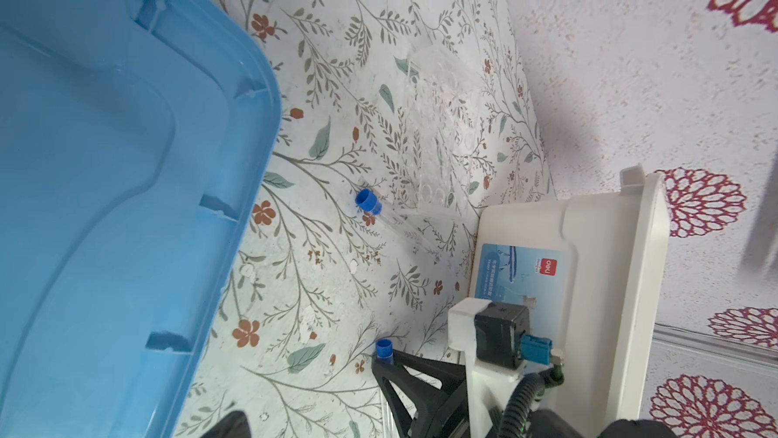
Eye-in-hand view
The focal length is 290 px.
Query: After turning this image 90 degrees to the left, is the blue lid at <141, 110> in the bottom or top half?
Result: bottom
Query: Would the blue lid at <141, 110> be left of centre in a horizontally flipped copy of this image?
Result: no
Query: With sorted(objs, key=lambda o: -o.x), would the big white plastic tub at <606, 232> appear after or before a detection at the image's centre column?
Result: before
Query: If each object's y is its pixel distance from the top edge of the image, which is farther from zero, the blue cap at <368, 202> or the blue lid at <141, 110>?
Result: the blue cap
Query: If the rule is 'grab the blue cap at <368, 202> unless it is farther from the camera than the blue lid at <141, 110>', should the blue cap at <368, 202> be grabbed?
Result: no
